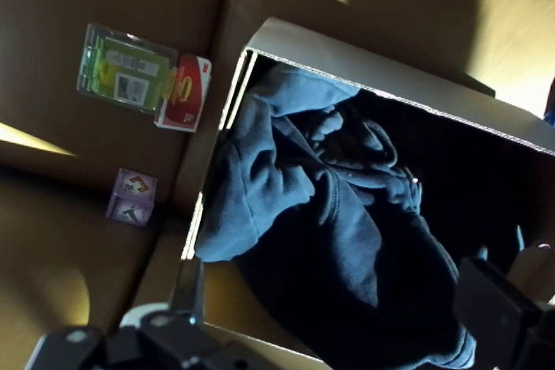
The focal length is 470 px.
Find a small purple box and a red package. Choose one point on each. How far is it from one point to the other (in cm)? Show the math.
Small purple box: at (133, 197), depth ≈ 73.3 cm
Red package: at (188, 92), depth ≈ 69.8 cm
Difference in the image plane ≈ 18.0 cm
Depth difference = 73.3 - 69.8 = 3.5 cm
Straight-line distance = √(difference in the image plane² + depth difference²) = √(18.0² + 3.5²) = 18.3 cm
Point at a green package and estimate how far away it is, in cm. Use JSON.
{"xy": [127, 74], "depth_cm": 66.4}
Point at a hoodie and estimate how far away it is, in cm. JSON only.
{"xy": [294, 191], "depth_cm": 45.9}
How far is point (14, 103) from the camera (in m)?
0.700
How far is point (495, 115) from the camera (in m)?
0.507
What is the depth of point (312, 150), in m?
0.512
